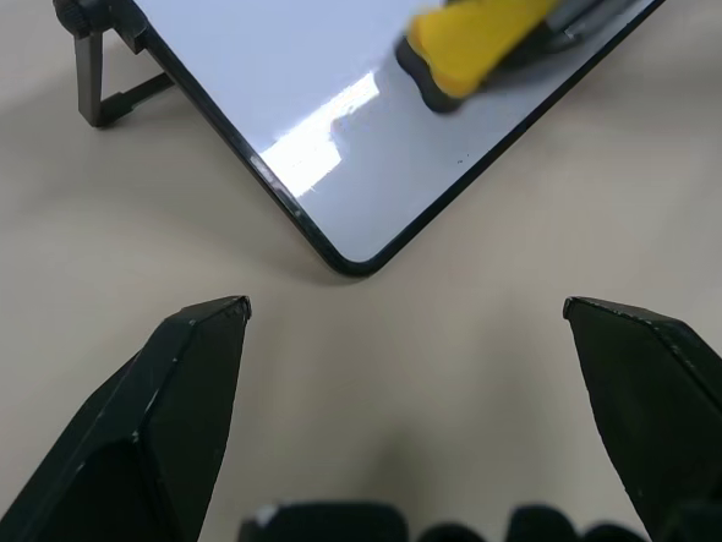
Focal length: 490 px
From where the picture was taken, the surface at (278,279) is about 16.8 cm away.
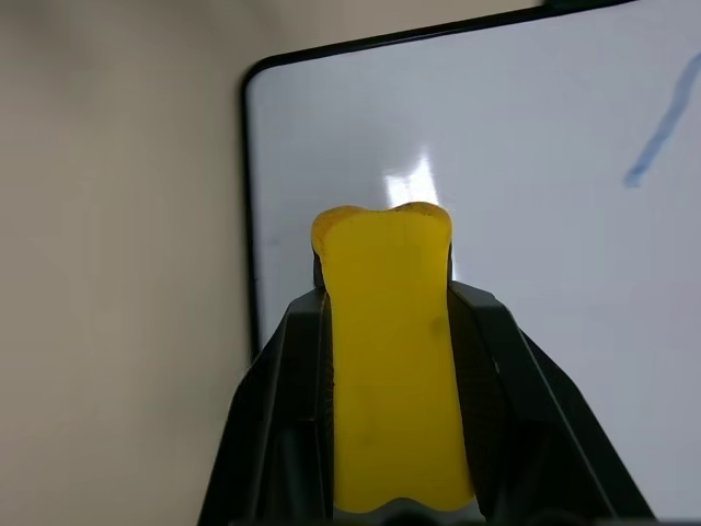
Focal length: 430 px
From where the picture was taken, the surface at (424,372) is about 8.5 cm away.
